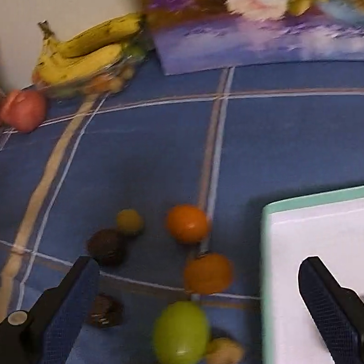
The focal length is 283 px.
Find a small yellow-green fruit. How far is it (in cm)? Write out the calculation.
Location: (130, 222)
Endpoints: (115, 222), (144, 222)
Apparent size = 144 - 115 = 29 px
True size ≈ 2.7 cm
Distance from the camera = focal length · true size / apparent size = 283 · 2.7 / 29 = 26.3 cm
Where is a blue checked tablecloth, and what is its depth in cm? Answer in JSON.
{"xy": [290, 144], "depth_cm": 26.5}
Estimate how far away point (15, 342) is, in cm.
5.6
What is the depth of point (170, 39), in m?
0.357
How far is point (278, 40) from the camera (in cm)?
32.3
